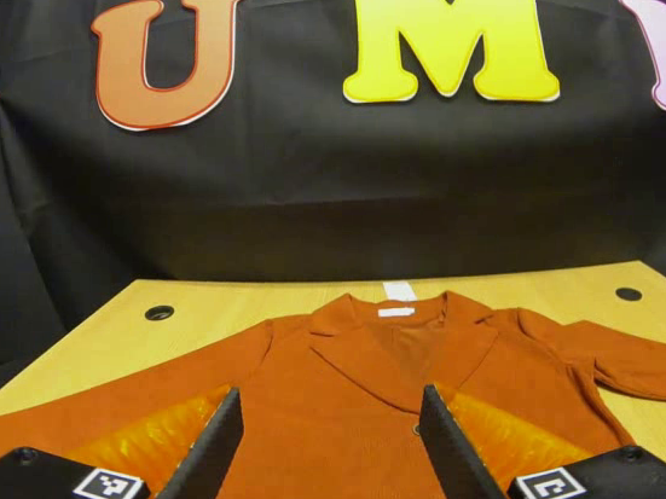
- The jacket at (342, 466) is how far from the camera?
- 296 mm
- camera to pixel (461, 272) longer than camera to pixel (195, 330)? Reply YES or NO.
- YES
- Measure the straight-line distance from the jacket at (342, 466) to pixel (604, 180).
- 630 mm
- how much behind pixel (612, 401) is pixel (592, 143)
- 208 mm
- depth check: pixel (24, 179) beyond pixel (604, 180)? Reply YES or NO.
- YES
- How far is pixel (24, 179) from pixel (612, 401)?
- 1074 mm
